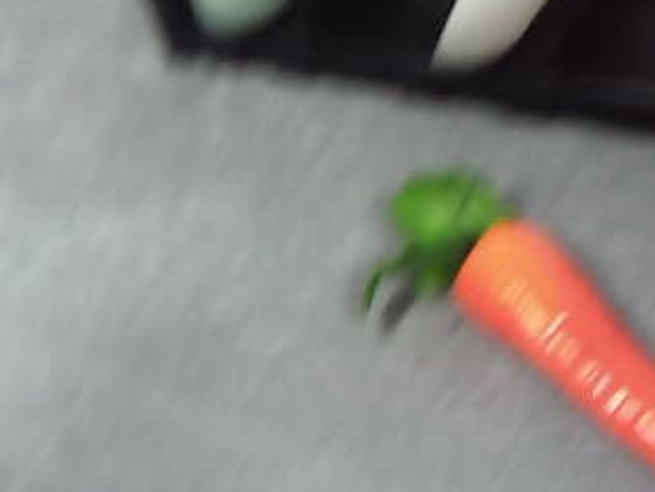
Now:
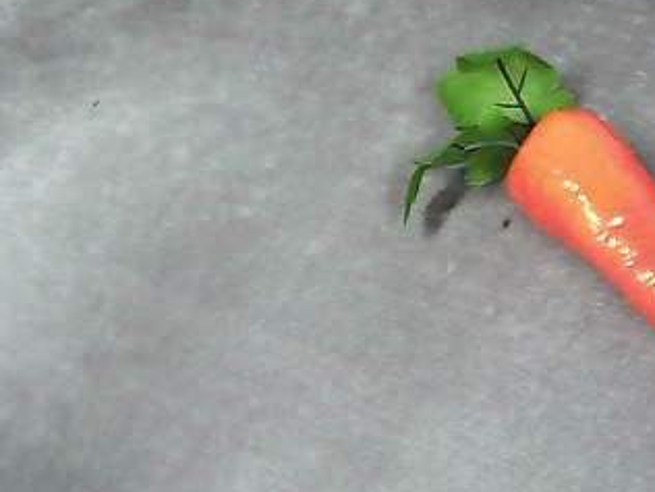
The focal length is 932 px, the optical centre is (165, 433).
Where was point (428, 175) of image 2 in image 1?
[384, 279]
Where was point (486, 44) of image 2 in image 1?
[430, 170]
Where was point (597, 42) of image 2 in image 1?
[531, 169]
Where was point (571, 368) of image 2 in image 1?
[521, 454]
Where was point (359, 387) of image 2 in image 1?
[327, 471]
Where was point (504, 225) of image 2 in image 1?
[456, 324]
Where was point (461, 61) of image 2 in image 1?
[410, 182]
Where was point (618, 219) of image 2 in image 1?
[558, 320]
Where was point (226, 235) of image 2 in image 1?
[199, 332]
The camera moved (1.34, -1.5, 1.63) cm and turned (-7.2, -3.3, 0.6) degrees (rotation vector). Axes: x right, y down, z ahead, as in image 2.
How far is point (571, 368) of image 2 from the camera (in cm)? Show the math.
In image 1: (521, 454)
Lens distortion: small
Without the rotation = (521, 454) rotated by (7.2, 3.3, -0.6) degrees = (586, 331)
Parallax in y = 331 - 368 = -37 px
Pixels from centre = 331 - 433 = -102 px
Depth = (focal length * move down - pixels from centre * move ahead) / parallax = (932 * (-1.5) - (-102) * 1.63) / (-37) = (-1398 - (-166.26)) / (-37) = -1231.74 / (-37) = 33.3 cm
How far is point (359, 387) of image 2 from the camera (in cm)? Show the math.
In image 1: (327, 471)
Lens distortion: small
Without the rotation = (327, 471) rotated by (7.2, 3.3, -0.6) degrees = (383, 351)
Parallax in y = 351 - 387 = -36 px
Pixels from centre = 351 - 433 = -82 px
Depth = (focal length * move down - pixels from centre * move ahead) / parallax = (932 * (-1.5) - (-82) * 1.63) / (-36) = (-1398 - (-133.66)) / (-36) = -1264.34 / (-36) = 35.1 cm
